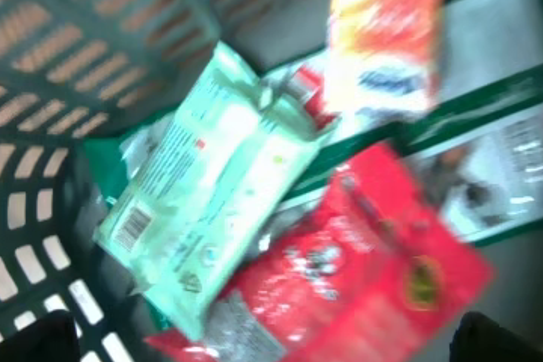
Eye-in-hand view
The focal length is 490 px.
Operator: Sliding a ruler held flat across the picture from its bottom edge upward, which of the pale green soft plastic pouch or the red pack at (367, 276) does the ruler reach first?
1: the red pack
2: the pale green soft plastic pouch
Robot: 1
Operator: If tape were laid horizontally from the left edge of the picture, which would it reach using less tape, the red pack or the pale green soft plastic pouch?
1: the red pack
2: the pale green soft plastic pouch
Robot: 2
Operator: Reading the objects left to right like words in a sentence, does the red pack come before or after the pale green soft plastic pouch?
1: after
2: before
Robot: 1
